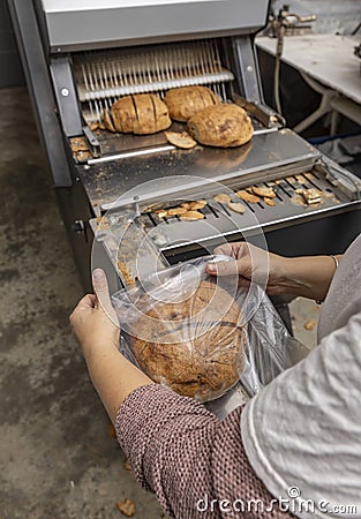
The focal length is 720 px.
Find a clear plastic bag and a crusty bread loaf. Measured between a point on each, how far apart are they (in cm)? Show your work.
Clear plastic bag: pixel (204, 332), depth ≈ 117.9 cm
Crusty bread loaf: pixel (193, 343), depth ≈ 116.8 cm
Offset in the image plane ≈ 2.5 cm
Depth offset = 117.9 - 116.8 = 1.1 cm
Straight-line distance = √(offset in the image plane² + depth offset²) = √(2.5² + 1.1²) = 2.7 cm
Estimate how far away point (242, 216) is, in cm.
146.6
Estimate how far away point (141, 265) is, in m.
1.336
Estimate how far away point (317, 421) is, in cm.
82.2
